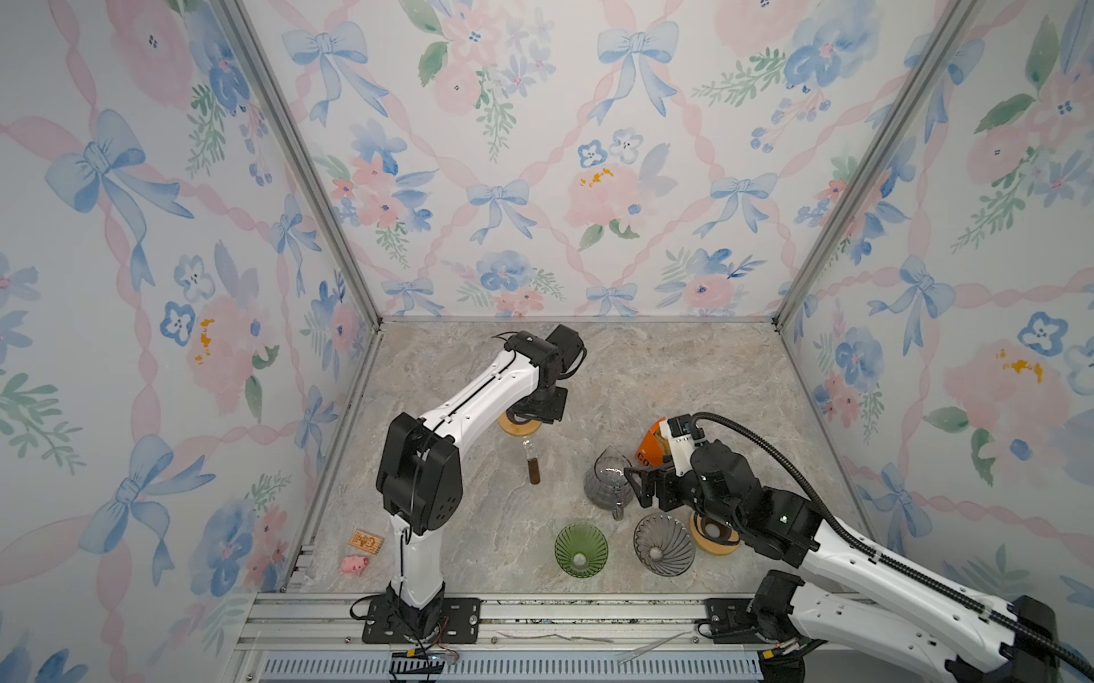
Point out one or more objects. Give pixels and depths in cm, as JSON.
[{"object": "green glass dripper cone", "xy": [581, 550], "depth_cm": 82.7}, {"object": "aluminium mounting rail", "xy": [639, 630], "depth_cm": 75.4}, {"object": "grey glass dripper cone", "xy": [662, 542], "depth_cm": 82.0}]
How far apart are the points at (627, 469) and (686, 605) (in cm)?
29.3
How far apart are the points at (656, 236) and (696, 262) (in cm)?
14.9
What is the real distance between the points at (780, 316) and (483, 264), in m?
0.879
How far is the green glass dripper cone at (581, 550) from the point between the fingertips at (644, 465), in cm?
21.7
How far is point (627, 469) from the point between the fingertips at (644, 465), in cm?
5.4
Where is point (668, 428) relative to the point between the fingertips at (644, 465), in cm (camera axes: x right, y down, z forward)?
2.1, -8.0, -8.3
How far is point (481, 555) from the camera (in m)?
0.832
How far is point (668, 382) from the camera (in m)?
1.113
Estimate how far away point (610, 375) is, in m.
1.128
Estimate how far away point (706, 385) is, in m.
1.105
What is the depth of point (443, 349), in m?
1.176
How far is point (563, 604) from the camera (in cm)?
78.8
